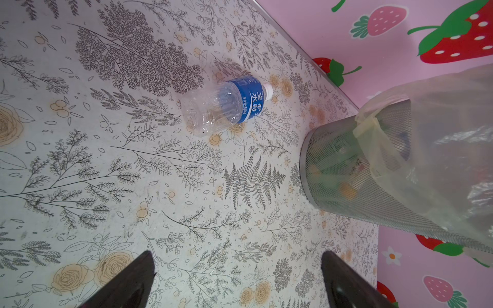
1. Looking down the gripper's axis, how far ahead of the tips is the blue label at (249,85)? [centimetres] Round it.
22 cm
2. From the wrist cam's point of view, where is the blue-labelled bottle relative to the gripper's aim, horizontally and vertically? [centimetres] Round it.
0 cm to the left / 4 cm up
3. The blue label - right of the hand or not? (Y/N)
Y
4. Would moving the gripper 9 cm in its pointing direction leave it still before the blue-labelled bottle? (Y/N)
Y
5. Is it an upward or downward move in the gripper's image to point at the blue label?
Up
